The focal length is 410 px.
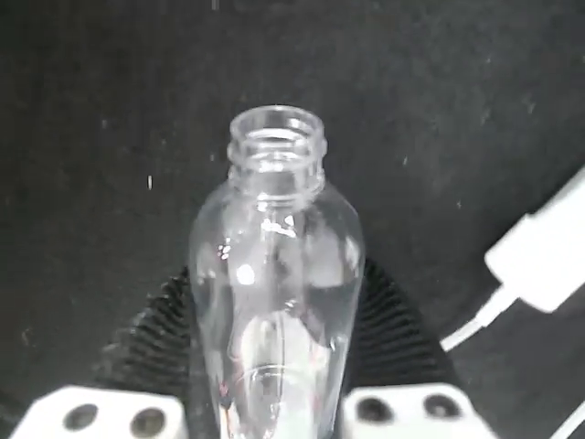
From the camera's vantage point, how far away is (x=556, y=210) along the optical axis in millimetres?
115

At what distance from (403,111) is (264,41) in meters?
0.039

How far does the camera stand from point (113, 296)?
0.489 feet

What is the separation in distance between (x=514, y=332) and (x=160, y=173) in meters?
0.130

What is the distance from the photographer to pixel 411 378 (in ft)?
0.280

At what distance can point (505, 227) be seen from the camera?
125mm

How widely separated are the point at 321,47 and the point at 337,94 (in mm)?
12

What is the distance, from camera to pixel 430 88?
0.104 meters

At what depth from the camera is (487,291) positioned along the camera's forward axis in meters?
0.138

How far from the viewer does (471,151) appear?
0.112 m

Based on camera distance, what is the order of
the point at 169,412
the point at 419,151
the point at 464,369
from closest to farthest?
1. the point at 169,412
2. the point at 419,151
3. the point at 464,369

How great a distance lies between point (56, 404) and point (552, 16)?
0.431ft

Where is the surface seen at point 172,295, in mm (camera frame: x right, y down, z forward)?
(-30, 21, 108)

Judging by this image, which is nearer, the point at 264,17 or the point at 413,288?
the point at 264,17

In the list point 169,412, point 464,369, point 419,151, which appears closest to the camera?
point 169,412

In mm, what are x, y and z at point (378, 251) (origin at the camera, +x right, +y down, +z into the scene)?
(29, 11, 131)

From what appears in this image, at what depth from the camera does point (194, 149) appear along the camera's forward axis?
0.118 metres

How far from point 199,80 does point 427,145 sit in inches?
2.47

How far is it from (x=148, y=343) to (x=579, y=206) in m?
0.116

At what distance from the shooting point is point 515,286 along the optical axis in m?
0.125

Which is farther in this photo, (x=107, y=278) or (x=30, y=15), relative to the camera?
(x=107, y=278)

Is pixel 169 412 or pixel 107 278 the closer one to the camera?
pixel 169 412

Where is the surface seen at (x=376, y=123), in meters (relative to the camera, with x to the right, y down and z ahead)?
(0.024, -0.024, 0.110)
